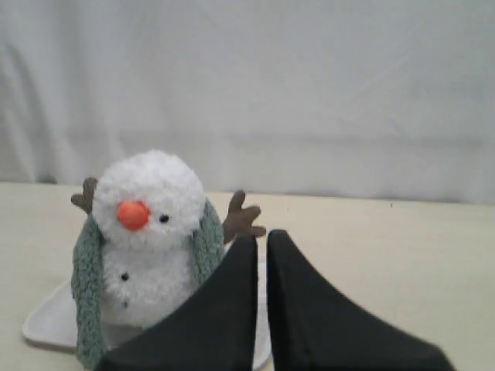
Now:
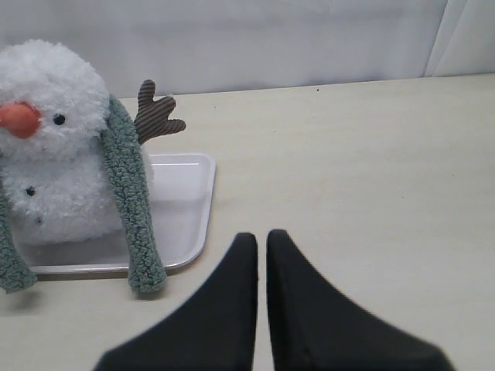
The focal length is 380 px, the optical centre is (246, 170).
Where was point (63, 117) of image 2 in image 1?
[167, 217]
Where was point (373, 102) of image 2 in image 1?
[450, 226]
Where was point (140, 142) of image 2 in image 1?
[224, 244]
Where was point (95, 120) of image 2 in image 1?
[192, 221]
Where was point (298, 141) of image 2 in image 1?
[370, 258]
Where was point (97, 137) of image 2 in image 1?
[190, 236]
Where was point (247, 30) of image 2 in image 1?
[326, 144]
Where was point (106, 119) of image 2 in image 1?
[200, 221]
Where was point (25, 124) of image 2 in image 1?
[136, 220]
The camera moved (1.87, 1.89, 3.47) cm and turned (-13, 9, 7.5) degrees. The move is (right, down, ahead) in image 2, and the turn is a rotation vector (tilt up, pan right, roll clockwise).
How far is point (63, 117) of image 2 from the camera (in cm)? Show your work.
Match in image 1: (167, 217)
Lens distortion: small
Without the rotation = (167, 217) rotated by (13, -9, -7.5) degrees = (104, 145)
Disparity in x = 104 − 63 = 41 px
Pixels from centre = 104 − 246 = -142 px
Depth = (focal length × move right − pixels from centre × move ahead) ÷ disparity = (380 × 1.87 − (-142) × 3.47) ÷ 41 = (710.6 − (-492.74)) ÷ 41 = 1203.34 ÷ 41 = 29.3 cm
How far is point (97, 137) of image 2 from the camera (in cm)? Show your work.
Match in image 1: (190, 236)
Lens distortion: small
Without the rotation = (190, 236) rotated by (13, -9, -7.5) degrees = (132, 161)
Disparity in x = 132 − 97 = 35 px
Pixels from centre = 132 − 246 = -114 px
Depth = (focal length × move right − pixels from centre × move ahead) ÷ disparity = (380 × 1.87 − (-114) × 3.47) ÷ 35 = (710.6 − (-395.58)) ÷ 35 = 1106.18 ÷ 35 = 31.6 cm
